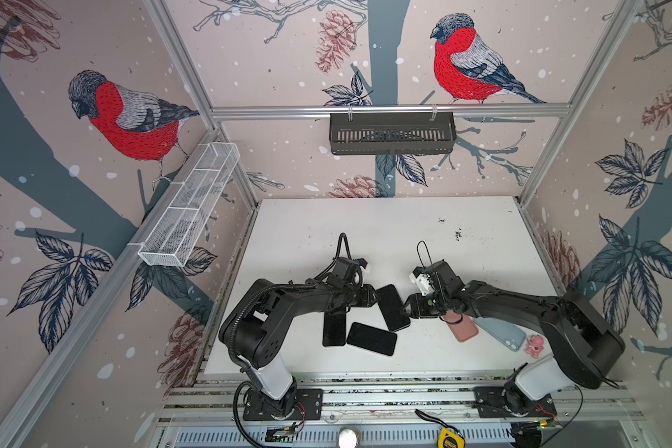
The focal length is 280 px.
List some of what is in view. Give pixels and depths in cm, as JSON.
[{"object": "black wire basket", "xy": [349, 134], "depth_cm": 95.8}, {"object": "pink toy figure", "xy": [534, 349], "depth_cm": 81.3}, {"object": "black phone upright", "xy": [334, 324], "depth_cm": 88.0}, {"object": "black phone lying horizontal", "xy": [380, 341], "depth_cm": 84.8}]
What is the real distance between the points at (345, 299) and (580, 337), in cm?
53.5
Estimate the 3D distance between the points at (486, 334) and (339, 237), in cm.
54.0
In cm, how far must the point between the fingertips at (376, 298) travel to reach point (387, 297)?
3.6
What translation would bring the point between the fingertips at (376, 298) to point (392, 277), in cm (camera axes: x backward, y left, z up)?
-5.2, -5.9, 5.9
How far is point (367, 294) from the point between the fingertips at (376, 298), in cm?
11.0
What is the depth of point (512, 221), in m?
1.165
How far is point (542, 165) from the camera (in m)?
1.109
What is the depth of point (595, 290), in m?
0.866
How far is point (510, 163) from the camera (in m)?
1.140
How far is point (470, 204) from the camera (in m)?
1.235
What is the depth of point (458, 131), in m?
1.035
